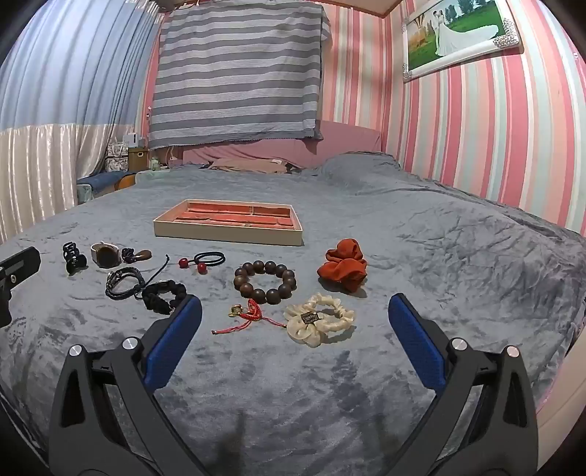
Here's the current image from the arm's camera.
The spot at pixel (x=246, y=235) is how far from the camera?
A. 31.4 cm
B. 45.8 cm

B

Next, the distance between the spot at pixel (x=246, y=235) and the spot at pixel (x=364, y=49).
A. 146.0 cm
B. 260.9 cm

B

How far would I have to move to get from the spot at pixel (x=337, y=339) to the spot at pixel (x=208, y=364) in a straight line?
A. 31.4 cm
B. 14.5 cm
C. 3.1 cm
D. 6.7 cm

B

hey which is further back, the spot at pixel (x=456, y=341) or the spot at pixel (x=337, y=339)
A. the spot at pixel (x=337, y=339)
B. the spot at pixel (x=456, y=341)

A

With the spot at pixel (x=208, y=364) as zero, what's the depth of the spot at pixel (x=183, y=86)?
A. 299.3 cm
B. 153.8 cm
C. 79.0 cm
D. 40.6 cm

B

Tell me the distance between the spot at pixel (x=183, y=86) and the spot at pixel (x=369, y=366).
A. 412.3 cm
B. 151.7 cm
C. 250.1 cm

C

